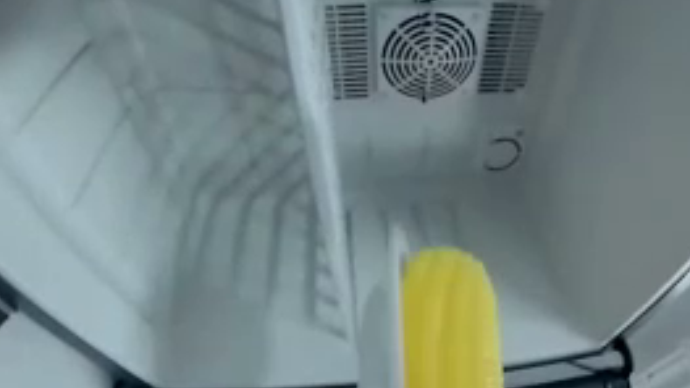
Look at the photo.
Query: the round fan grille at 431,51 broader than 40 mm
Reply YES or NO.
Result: YES
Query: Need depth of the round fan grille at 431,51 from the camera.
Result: 307 mm
